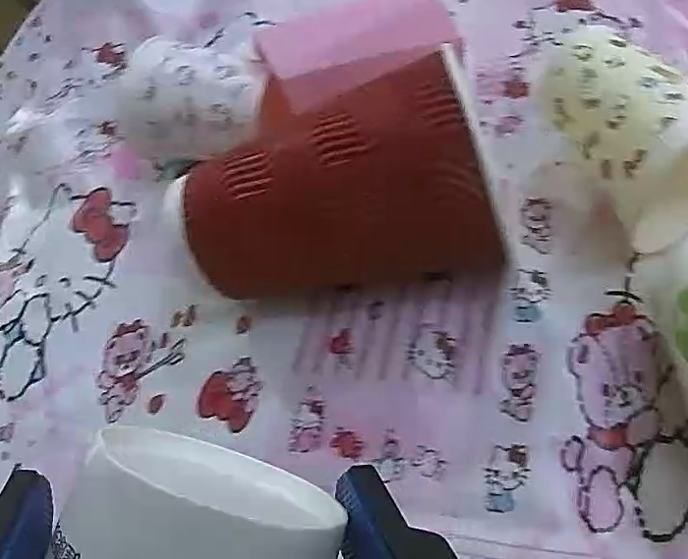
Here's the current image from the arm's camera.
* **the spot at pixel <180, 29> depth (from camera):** 16.3 inches
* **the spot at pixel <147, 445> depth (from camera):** 4.1 inches
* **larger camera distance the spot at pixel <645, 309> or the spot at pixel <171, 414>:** the spot at pixel <171, 414>
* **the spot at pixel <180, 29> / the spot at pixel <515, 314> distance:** 12.8 inches
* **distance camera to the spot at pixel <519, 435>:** 8.2 inches
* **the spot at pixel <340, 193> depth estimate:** 8.1 inches
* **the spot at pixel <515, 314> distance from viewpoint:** 9.2 inches
